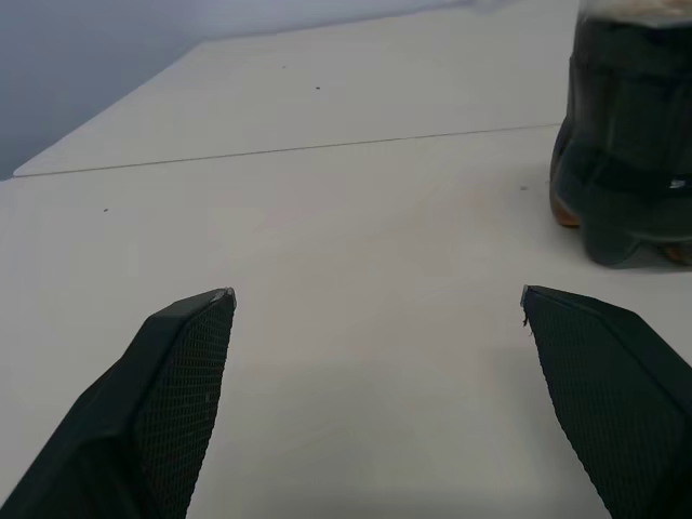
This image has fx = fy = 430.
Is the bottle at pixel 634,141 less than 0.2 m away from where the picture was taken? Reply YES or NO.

YES

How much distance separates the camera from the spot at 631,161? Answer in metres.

0.131 m

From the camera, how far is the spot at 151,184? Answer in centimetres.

26.0 cm

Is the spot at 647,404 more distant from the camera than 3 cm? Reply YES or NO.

YES

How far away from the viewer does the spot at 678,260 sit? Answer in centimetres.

14.5 cm

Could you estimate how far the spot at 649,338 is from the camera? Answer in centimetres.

6.9 cm

